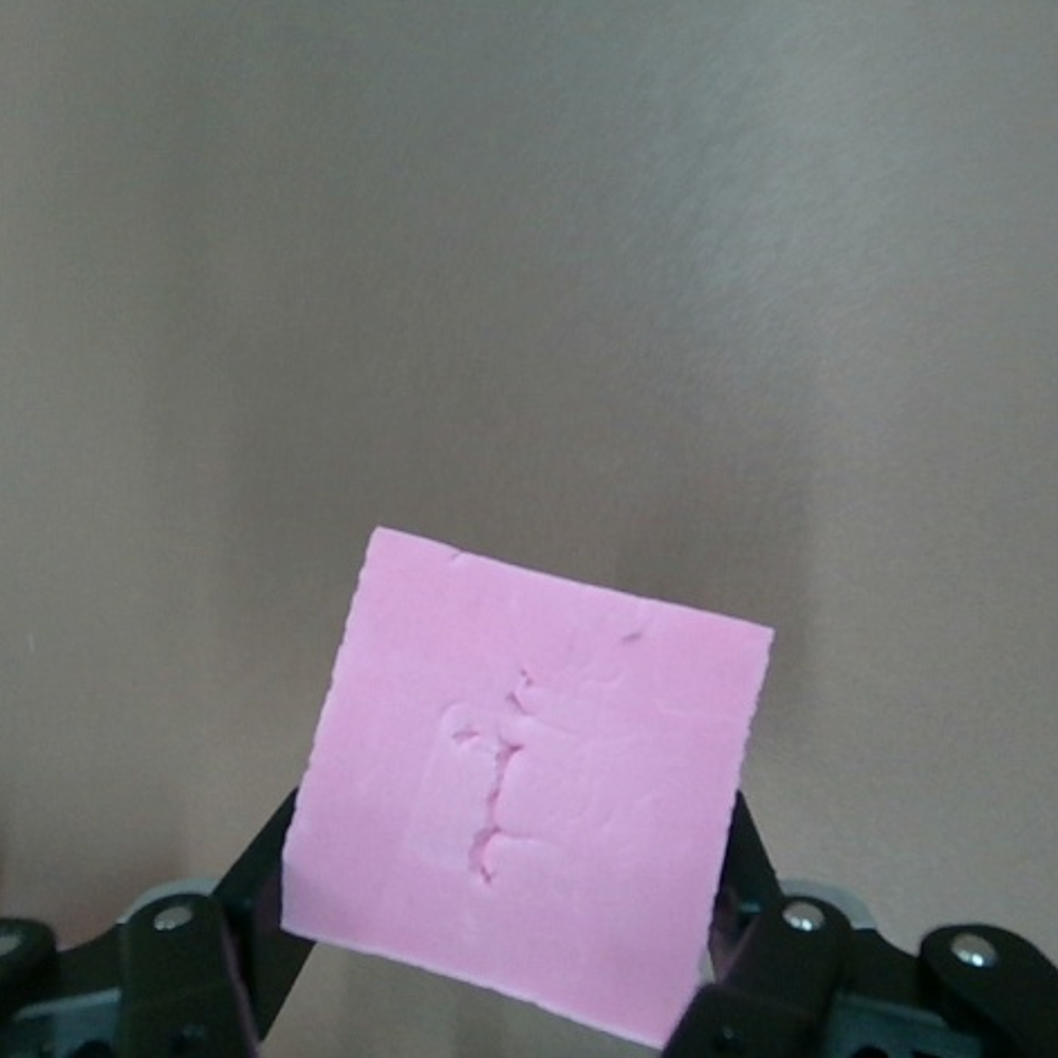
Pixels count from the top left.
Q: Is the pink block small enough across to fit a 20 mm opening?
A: No.
